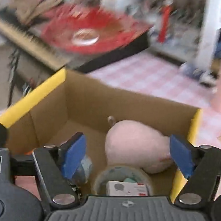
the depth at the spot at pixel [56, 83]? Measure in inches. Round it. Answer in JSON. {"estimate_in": 14}
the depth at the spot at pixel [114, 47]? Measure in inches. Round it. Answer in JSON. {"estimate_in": 23}
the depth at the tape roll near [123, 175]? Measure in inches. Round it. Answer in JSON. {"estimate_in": 12}
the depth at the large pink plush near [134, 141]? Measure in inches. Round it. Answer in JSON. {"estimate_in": 12}
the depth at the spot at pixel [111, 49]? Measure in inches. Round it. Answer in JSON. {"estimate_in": 23}
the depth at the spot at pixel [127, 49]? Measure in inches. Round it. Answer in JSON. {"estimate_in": 25}
